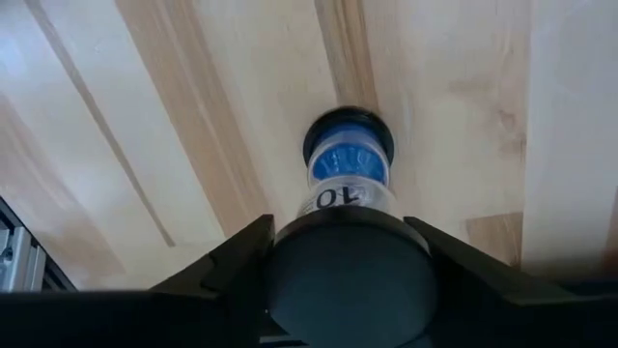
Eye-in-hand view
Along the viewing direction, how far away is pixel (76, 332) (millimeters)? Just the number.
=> 37
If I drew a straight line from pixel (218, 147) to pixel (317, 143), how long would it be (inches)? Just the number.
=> 2.3
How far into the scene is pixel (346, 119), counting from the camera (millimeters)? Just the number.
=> 153
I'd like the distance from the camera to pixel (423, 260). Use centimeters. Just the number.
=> 7.1
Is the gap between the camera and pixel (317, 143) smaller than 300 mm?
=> yes
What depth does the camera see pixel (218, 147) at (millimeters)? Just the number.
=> 174
